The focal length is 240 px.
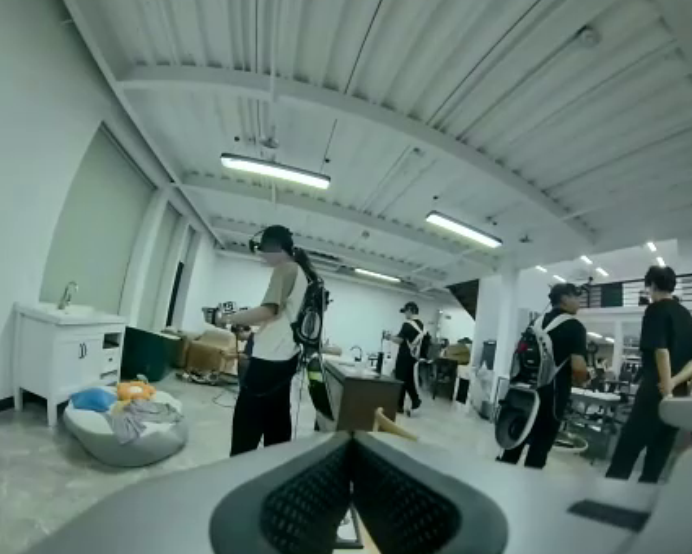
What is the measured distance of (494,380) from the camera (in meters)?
3.455

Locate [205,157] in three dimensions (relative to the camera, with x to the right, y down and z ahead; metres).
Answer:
(-1.785, -1.586, 2.855)

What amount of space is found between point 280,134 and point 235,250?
9.887 ft

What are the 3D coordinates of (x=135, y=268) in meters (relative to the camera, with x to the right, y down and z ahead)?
(-2.863, -0.210, 2.813)

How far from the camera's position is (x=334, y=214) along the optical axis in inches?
145.16

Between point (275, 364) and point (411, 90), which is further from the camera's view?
point (411, 90)

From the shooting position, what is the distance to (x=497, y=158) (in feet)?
6.874

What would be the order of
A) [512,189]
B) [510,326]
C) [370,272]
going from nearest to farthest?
[512,189] → [510,326] → [370,272]

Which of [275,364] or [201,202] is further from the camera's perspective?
[201,202]

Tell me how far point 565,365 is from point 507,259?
11.061 feet

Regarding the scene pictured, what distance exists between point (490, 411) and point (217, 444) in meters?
3.986

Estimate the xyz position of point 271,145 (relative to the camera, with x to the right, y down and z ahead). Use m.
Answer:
(-0.659, -1.179, 2.068)

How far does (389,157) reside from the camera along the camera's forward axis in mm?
2488

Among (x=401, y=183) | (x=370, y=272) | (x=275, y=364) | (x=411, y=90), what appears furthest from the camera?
(x=370, y=272)

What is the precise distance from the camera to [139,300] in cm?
286.3

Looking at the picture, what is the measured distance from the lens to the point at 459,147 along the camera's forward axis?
2.016 meters

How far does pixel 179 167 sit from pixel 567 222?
197.80 inches

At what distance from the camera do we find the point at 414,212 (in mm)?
3510

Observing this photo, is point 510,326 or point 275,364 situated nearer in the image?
point 275,364

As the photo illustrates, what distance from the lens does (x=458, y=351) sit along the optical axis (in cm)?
494.9

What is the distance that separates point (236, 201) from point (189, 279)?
1838 millimetres

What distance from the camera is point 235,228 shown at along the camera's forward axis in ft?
15.219

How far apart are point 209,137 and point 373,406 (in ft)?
10.550
